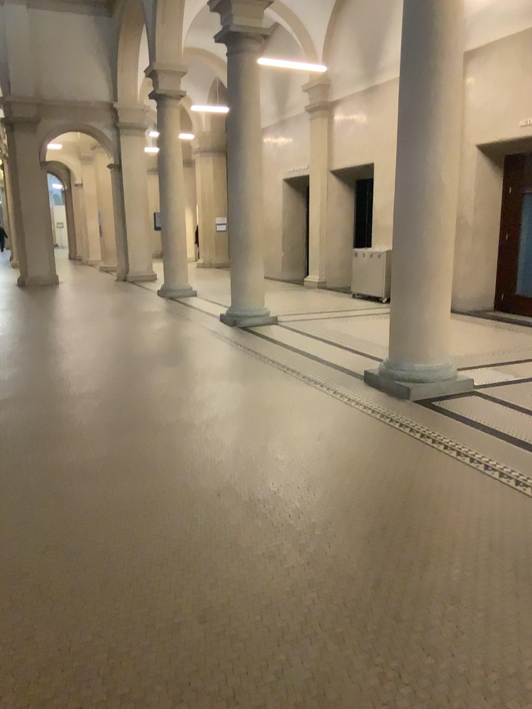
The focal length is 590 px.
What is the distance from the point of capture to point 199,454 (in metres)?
3.99

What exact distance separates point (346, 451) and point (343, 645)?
74.2 inches

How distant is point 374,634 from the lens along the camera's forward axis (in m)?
2.22

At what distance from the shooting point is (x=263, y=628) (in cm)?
226

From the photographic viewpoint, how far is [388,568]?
2641 mm

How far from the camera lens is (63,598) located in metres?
2.45

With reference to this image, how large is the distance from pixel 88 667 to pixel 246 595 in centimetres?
67

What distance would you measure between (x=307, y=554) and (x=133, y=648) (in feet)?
3.03

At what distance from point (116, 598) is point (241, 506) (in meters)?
0.94

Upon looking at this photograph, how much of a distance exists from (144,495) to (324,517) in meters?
1.04

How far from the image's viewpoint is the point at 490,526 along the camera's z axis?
118 inches

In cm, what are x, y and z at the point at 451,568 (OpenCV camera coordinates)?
(84, 99, 264)

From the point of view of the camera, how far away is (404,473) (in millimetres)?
3621

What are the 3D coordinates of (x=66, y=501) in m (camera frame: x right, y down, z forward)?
(-1.11, 0.87, 3.29)

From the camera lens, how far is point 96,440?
4223 mm

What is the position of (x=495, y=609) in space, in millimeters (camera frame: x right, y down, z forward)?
(930, 1057, 2365)

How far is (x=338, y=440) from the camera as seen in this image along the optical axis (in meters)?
4.20
